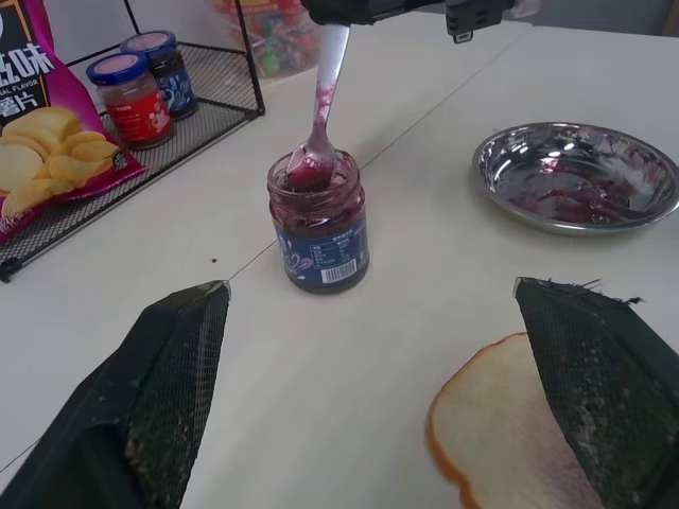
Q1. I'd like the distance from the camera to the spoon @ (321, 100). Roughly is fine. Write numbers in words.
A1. twenty-three centimetres

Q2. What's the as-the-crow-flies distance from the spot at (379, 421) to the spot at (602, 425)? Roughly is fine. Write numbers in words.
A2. fifteen centimetres

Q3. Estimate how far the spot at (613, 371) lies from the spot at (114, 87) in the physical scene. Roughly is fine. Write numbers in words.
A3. forty-five centimetres

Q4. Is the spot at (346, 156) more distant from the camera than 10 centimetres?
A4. yes

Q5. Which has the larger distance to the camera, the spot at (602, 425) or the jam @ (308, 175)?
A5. the jam @ (308, 175)

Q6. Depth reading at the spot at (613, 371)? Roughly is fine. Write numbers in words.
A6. seven centimetres

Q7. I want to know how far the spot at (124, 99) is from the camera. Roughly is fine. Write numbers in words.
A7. forty centimetres

